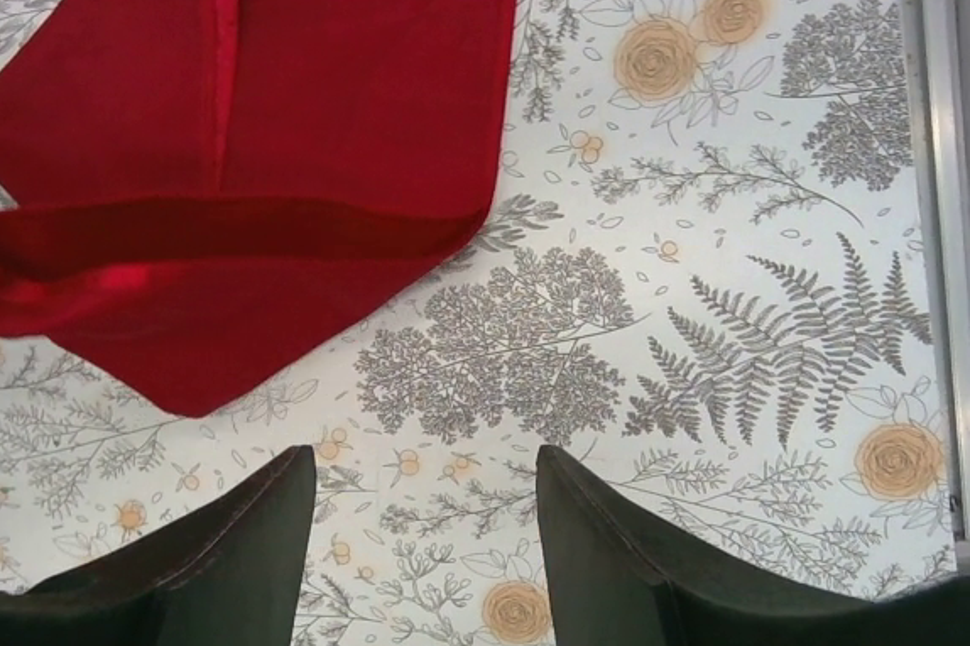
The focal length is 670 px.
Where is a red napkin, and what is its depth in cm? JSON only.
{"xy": [239, 147], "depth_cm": 36.2}
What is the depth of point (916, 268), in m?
0.324
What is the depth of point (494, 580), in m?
0.379
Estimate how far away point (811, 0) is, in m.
0.314
